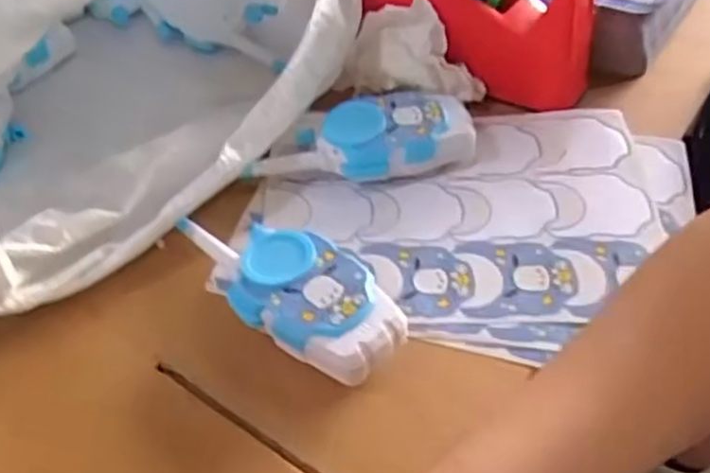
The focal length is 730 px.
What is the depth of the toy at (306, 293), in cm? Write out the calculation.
Endpoints: (181, 220), (382, 358)
Real size ≈ 14.7 cm
Apparent size = sqrt((382 - 181)^2 + (358 - 220)^2) = 244 px
Distance from the camera = focal length * real size / apparent size = 730 * 14.7 / 244 = 44.0 cm
